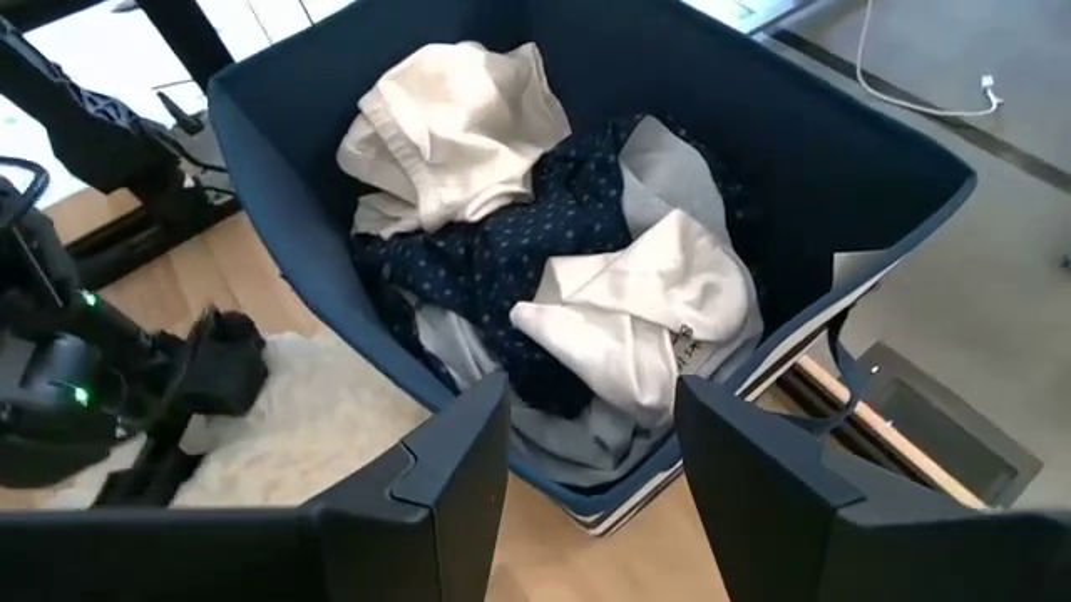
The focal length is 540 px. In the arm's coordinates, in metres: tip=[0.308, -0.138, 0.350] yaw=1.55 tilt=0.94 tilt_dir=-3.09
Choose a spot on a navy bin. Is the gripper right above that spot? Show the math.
Navy bin: at (270, 153)
Where the gripper would land: (600, 515)
Error right in the picture ≈ -0.219 m
Error up in the picture ≈ 0.253 m
Picture right, in the arm's axes = (cos(yaw), sin(yaw)) = (cos(1.55), sin(1.55)) = (0.021, 1.000)
Picture up, in the arm's axes = (-sin(yaw), cos(yaw)) = (-1.000, 0.021)
Move = error right * picture right + error up * picture up = -0.219 * (0.021, 1.000) + 0.253 * (-1.000, 0.021) = (-0.258, -0.214) m
New position = tip + move = (0.308, -0.138) + (-0.258, -0.214) = (0.050, -0.352) m
Length of the move = sqrt((-0.258)^2 + (-0.214)^2) = 0.335 m
Lined up (within 0.02 m)? 0.335 >= 0.02, so no
